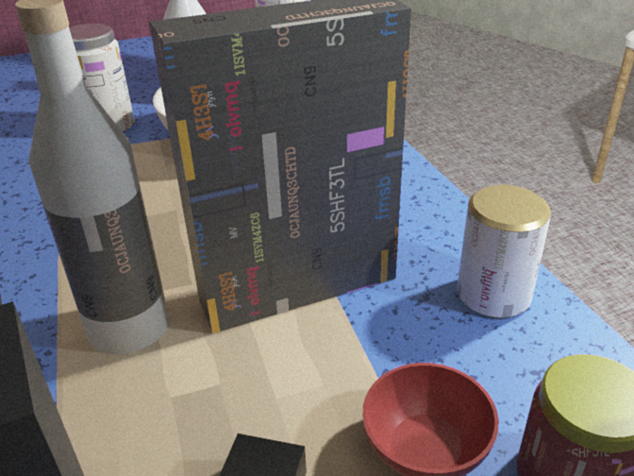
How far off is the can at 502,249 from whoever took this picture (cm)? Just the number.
56.6
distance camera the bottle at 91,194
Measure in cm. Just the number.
49.8
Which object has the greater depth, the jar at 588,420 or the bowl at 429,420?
bowl
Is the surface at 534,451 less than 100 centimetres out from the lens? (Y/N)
Y.
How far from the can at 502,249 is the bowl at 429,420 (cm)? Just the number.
16.2
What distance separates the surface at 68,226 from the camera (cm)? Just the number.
51.4
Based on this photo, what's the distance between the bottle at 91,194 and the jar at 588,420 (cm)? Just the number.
38.5
